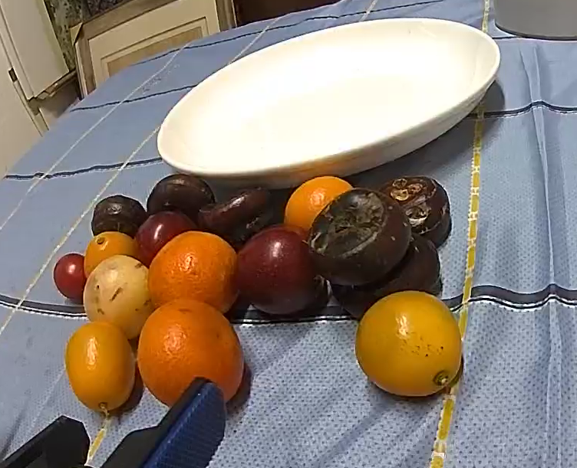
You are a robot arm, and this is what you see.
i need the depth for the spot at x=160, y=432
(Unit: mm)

91 millimeters

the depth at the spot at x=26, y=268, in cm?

35.6 centimeters

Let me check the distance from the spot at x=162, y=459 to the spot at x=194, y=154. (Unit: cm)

28.1 centimeters

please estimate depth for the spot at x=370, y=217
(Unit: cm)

17.8 centimeters

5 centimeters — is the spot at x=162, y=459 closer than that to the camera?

no

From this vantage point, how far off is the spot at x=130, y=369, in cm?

20.4 centimeters

